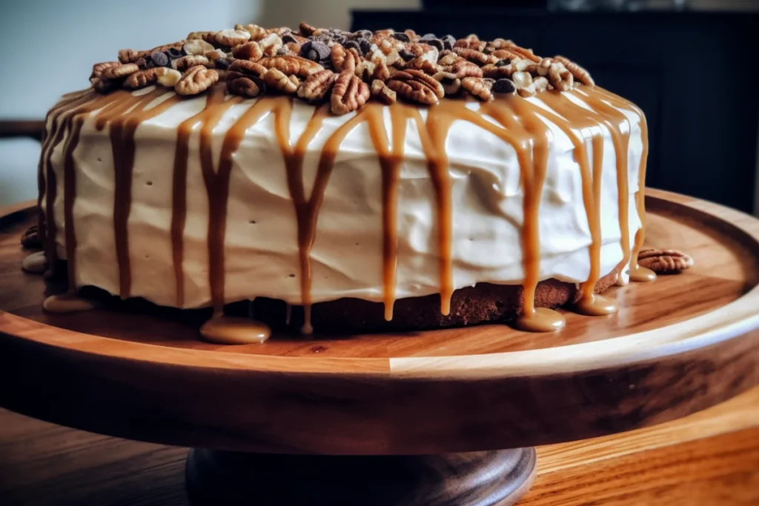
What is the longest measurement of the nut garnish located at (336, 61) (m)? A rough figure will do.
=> Around 0.20 m
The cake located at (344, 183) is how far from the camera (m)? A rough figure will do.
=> Around 0.43 m
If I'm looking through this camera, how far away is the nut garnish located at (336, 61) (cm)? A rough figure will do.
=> Around 47 cm
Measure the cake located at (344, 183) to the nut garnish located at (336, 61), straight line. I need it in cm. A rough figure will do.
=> Around 6 cm
